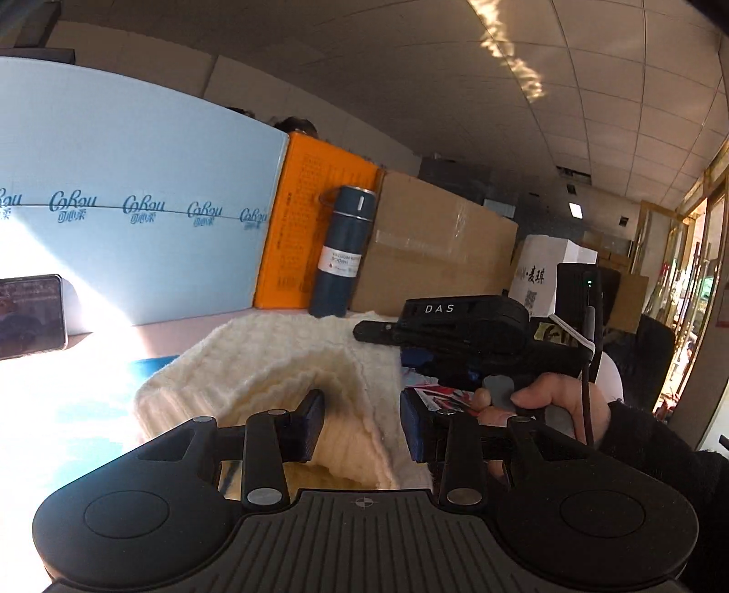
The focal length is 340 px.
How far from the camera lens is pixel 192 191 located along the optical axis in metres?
0.35

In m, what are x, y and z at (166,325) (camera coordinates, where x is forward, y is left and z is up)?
(0.369, 0.245, -0.014)

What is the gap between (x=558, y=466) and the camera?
0.06m

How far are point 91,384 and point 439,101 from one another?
4287 millimetres

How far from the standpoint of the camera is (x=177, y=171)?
316 millimetres

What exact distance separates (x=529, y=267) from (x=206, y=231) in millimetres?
745

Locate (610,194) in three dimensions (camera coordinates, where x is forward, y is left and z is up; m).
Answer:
(4.105, -3.878, 1.903)

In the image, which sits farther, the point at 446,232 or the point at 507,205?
the point at 507,205

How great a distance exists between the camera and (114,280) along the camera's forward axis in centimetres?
29.3

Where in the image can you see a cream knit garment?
(274, 360)

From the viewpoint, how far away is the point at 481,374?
225 millimetres

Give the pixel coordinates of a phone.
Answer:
(30, 314)

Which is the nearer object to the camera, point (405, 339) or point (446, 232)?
point (405, 339)

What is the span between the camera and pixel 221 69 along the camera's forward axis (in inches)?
119.49

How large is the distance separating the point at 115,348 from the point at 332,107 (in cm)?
510.9

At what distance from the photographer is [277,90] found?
3669 mm

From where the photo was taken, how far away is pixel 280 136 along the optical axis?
0.43 metres

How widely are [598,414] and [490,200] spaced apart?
6518 mm
